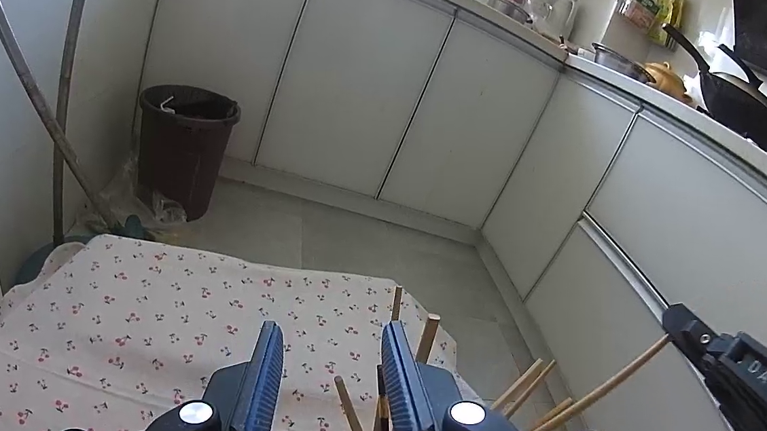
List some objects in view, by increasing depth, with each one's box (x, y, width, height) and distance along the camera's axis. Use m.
1. brown trash can: [137, 85, 103, 136]; 0.887 m
2. metal bowl: [592, 43, 64, 45]; 1.001 m

